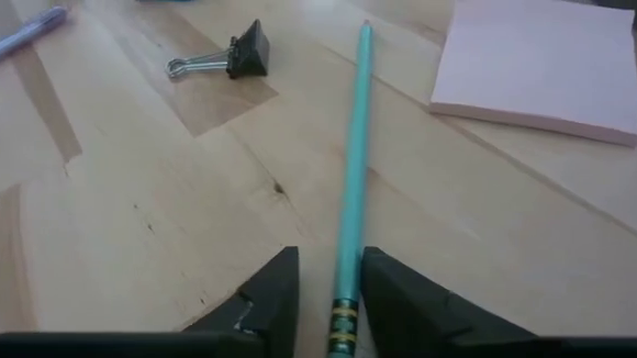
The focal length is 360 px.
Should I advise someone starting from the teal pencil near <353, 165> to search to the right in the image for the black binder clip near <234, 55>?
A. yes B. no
B.

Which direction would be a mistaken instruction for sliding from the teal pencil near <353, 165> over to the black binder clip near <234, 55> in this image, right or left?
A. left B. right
B.

